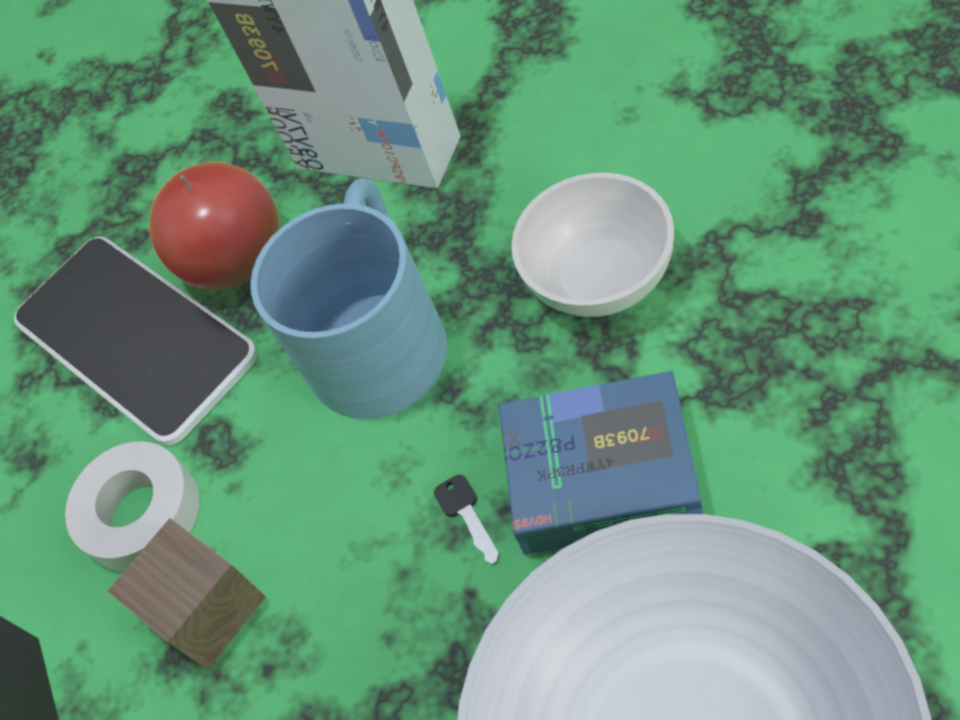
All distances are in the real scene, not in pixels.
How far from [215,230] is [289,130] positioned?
0.09 m

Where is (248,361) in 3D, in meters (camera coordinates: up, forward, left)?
(-0.001, 0.646, 0.126)

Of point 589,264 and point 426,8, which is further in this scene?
point 426,8

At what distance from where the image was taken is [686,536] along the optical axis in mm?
511

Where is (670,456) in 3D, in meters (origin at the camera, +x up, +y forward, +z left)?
(-0.044, 0.541, -0.087)

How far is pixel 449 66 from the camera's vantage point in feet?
2.42

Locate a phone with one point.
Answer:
[136, 339]

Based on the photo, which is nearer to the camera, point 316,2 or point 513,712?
point 513,712

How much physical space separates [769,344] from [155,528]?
319 mm

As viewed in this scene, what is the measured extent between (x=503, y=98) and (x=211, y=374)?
240mm

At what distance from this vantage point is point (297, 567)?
0.58 metres

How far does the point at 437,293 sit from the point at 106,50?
339 millimetres

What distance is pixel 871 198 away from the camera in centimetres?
61.9

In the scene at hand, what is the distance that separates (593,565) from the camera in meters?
0.52

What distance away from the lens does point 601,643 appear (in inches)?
20.49

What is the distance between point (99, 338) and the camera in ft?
2.22

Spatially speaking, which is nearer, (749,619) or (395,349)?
(749,619)

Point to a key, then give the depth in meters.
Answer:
[462, 507], 0.576 meters

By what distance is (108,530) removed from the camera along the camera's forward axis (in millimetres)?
595
